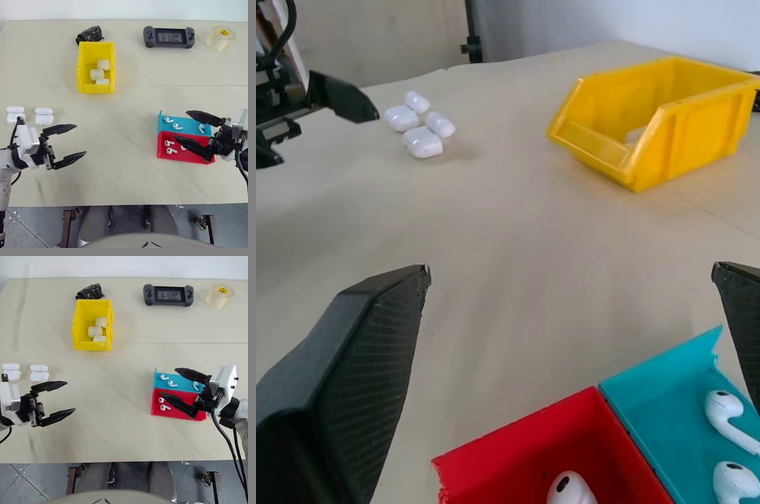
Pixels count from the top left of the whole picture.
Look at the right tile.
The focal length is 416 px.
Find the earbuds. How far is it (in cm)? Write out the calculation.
Position in the image: (733, 410)
Edge pixels: (715, 390), (742, 449)
Apparent span = sqrt((742 - 715)**2 + (449 - 390)**2) = 65 px
True span ~ 2.9 cm
Distance from the camera = focal length * true span / apparent span = 416 * 2.9 / 65 = 18.6 cm
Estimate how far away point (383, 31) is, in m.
0.967
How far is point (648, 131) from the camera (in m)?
0.355
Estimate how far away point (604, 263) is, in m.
0.310
